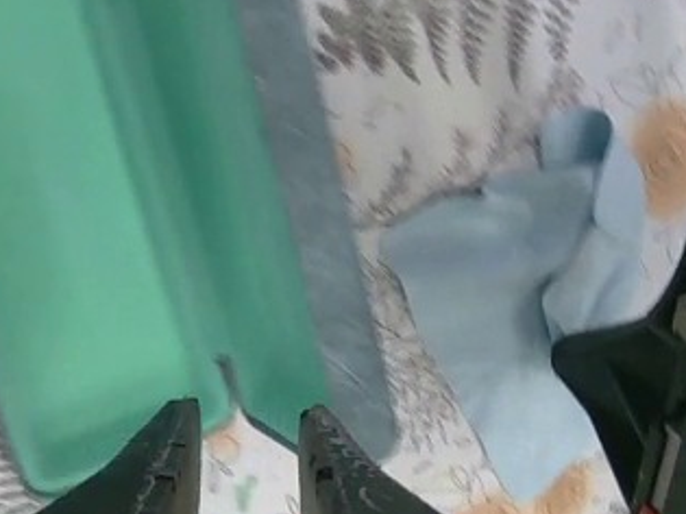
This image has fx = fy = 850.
**The point at (671, 308) from the cloth at pixel (508, 292), distance?**
The distance separating the point at (671, 308) and the cloth at pixel (508, 292) is roughly 9.2 cm.

**I'm checking: the point at (641, 138) further than 20 cm from the camera?**
Yes

**How much distance separates the camera from the point at (380, 116)?**
The scene depth at the point at (380, 116) is 29.0 cm.

**Depth of the point at (373, 92) from the viewer?**
In this image, the depth of the point at (373, 92) is roughly 28.8 cm.

**Taking the point at (351, 255) as the reference, how far behind it is the cloth at pixel (508, 292) in depth?**
The difference in camera distance, the cloth at pixel (508, 292) minus the point at (351, 255), is 13.4 cm.

